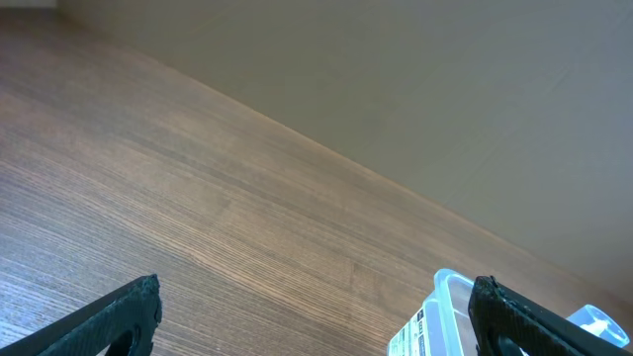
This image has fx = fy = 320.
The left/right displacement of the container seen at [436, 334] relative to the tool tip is 8.8 centimetres to the right.
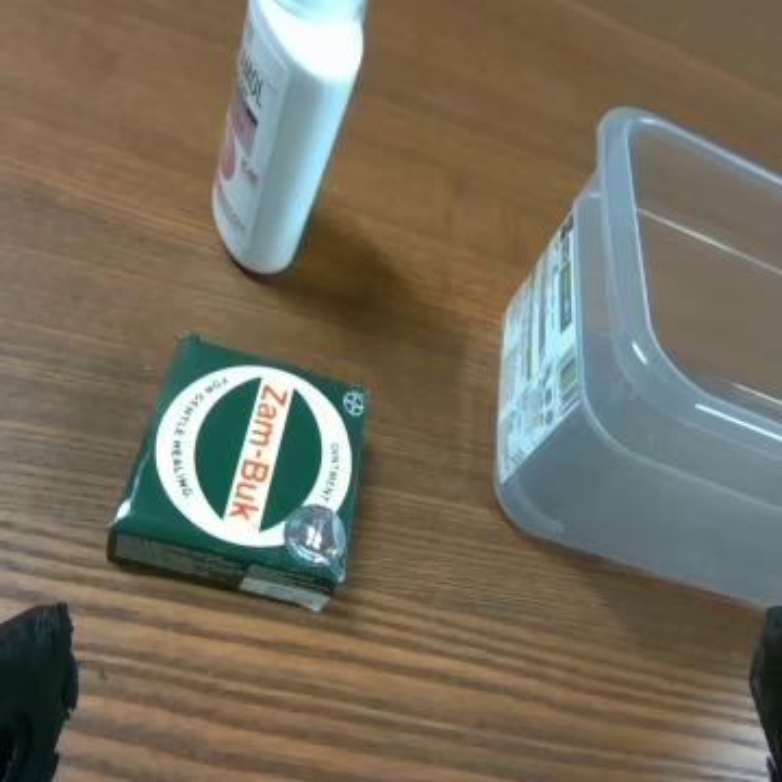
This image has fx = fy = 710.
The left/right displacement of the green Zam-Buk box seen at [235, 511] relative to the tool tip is 4.8 centimetres to the left.
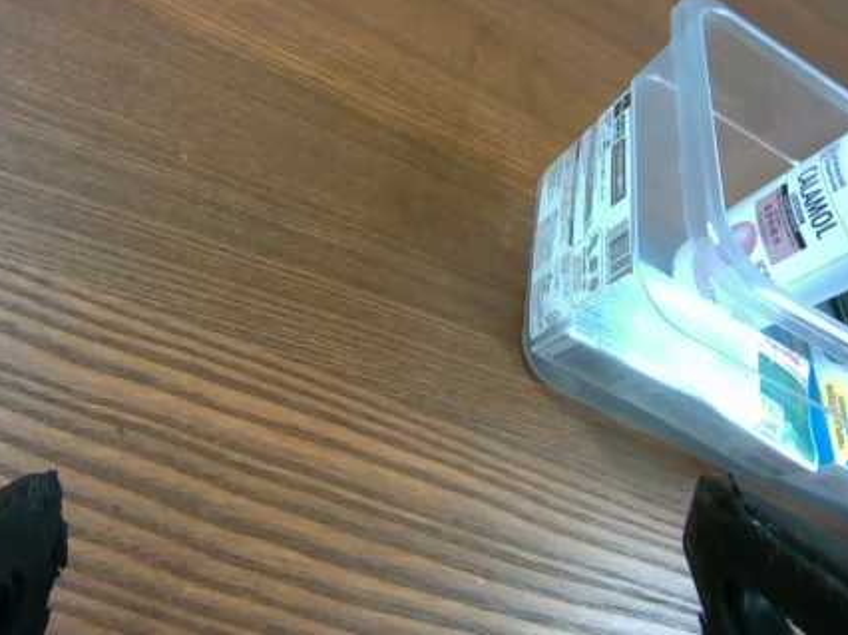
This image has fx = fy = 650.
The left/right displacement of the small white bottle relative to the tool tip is 16.7 centimetres to the right.
